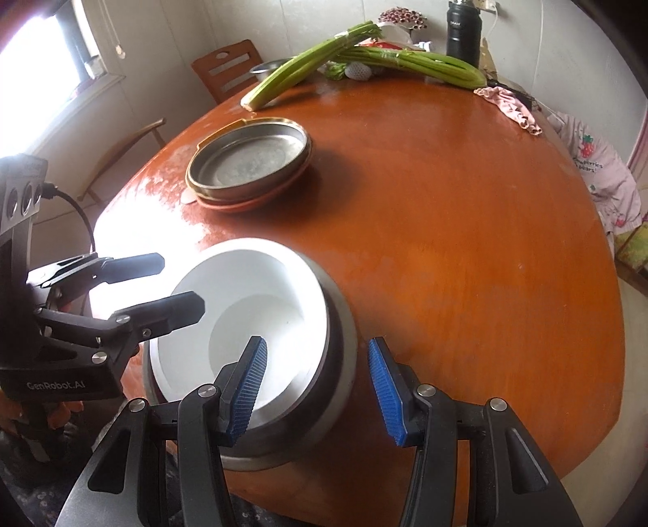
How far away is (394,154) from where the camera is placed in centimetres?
27.6

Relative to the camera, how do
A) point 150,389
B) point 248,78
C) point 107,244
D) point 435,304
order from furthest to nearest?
point 248,78, point 107,244, point 435,304, point 150,389

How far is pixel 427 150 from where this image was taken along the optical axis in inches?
10.79

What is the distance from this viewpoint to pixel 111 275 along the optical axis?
140 mm

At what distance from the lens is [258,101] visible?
0.395 metres

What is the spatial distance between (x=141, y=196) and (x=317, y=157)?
0.306 metres

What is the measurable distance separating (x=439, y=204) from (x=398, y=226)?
0.056 meters

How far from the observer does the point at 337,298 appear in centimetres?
13.1

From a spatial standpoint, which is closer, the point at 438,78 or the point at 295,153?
the point at 295,153

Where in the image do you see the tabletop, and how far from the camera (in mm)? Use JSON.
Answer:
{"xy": [445, 243], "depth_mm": 201}

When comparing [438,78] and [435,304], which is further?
[438,78]

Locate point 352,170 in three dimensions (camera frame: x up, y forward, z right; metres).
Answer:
(0.122, 0.266, 0.038)

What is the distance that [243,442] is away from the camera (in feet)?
0.336

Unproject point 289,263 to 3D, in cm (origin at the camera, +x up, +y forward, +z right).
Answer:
(0.7, 13.4, -1.6)

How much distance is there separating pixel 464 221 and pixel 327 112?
0.982 feet

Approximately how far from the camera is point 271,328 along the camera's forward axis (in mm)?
159

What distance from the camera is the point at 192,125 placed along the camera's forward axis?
0.458 meters

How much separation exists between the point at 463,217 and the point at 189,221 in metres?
0.302
